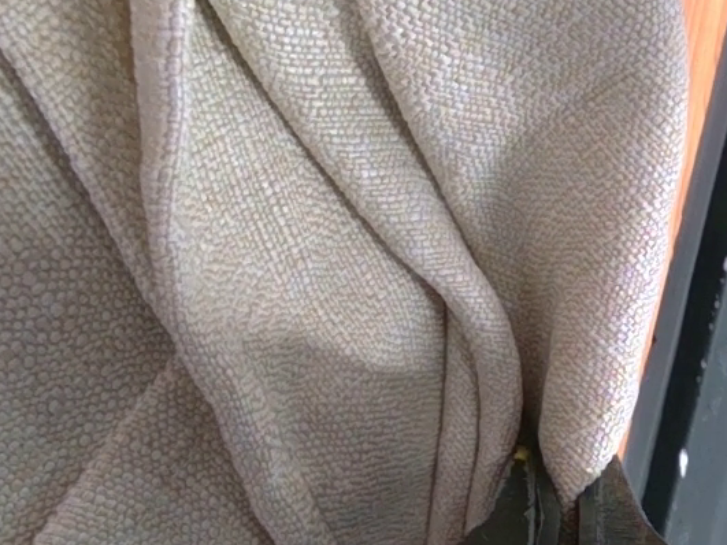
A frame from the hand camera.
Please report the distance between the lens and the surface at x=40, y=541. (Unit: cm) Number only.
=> 10.9
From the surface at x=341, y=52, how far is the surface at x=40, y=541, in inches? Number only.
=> 2.6
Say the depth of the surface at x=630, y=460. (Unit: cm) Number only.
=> 23.3
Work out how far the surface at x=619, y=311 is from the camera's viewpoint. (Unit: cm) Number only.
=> 11.4
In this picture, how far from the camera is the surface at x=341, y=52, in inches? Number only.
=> 4.3
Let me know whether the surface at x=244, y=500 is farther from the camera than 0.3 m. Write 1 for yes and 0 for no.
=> 0
